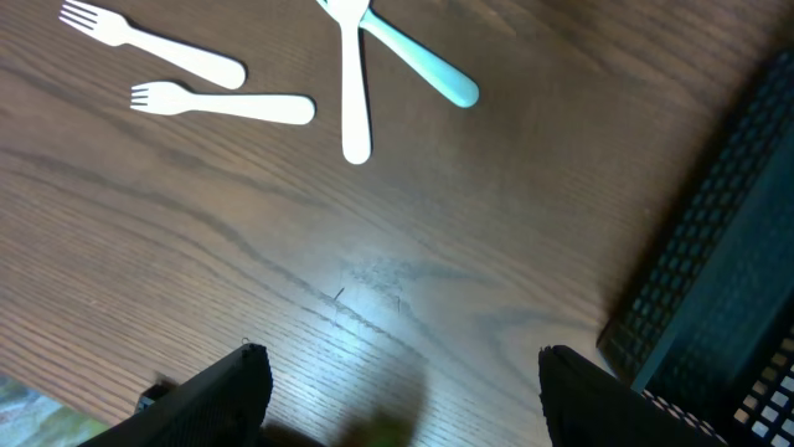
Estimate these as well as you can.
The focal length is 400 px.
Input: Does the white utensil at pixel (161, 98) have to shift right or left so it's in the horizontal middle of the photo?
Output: right
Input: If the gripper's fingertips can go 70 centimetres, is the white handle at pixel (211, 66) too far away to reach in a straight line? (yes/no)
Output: No
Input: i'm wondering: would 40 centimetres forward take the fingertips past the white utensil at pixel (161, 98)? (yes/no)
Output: Yes
